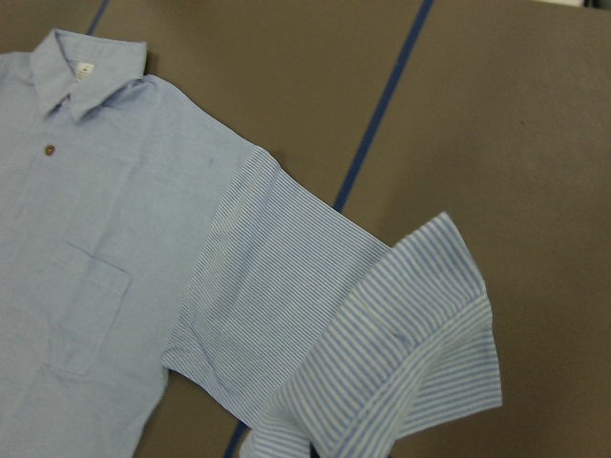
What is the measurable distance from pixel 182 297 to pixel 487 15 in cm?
37.9

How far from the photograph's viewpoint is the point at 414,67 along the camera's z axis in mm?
405

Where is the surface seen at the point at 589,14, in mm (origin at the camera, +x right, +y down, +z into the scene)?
(235, -177, 365)

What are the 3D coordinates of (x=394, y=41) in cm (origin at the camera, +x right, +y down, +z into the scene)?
(8.3, -17.6, 41.7)

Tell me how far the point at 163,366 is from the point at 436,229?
0.318 m

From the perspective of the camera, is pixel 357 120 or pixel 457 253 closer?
pixel 457 253

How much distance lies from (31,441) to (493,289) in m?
0.457

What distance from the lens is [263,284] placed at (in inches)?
15.70

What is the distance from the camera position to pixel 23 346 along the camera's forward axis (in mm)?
467

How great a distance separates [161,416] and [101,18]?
0.481m

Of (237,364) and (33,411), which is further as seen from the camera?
(33,411)

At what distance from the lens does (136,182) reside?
0.467 m

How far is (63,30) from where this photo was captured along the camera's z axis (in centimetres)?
57.4

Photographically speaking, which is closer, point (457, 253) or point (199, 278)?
point (457, 253)

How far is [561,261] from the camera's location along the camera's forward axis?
1.077 ft

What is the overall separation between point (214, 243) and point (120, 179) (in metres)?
0.142

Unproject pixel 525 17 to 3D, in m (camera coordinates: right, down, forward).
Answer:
(0.190, -0.183, 0.382)

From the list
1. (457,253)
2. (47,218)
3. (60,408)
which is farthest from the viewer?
(47,218)

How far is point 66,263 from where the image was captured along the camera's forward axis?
18.48 inches

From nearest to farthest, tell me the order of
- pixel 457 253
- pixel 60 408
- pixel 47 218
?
1. pixel 457 253
2. pixel 60 408
3. pixel 47 218

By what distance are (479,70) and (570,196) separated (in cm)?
13.3

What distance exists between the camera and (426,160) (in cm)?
38.0

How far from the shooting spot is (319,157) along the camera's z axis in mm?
413
